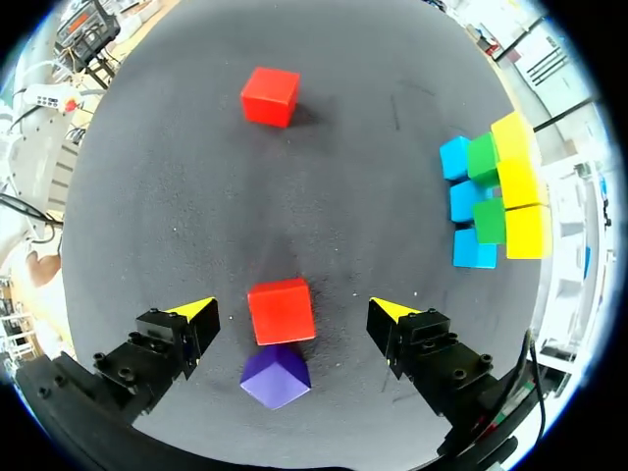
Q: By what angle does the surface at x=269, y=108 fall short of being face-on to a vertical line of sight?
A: 88°
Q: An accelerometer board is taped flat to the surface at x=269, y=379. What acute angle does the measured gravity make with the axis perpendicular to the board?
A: 1°
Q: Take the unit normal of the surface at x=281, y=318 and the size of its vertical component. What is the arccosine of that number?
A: 1°
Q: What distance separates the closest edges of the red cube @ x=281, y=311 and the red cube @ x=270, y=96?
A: 96 mm
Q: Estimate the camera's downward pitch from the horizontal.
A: 82°
